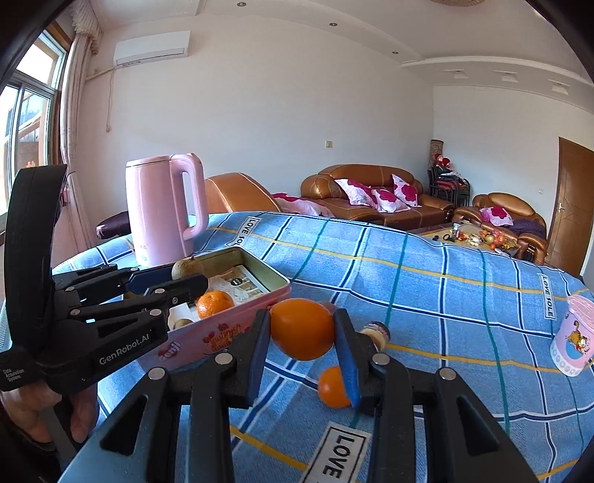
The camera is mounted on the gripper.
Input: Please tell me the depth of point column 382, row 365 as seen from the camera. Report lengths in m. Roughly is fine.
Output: 0.07 m
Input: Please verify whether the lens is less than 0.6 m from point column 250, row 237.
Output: Yes
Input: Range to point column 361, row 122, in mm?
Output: 2640 mm
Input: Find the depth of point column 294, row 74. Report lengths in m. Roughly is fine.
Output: 2.02 m
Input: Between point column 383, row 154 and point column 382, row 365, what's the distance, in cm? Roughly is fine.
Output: 351 cm
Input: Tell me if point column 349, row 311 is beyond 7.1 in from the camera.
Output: Yes
